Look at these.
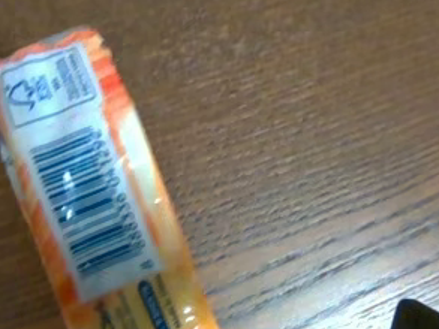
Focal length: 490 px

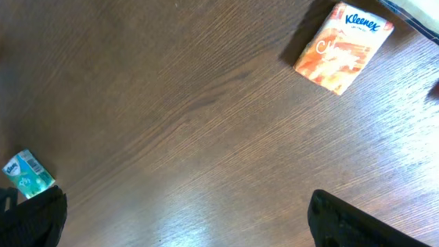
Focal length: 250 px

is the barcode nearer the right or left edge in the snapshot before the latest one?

left

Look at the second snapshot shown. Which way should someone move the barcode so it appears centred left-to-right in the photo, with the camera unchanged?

right

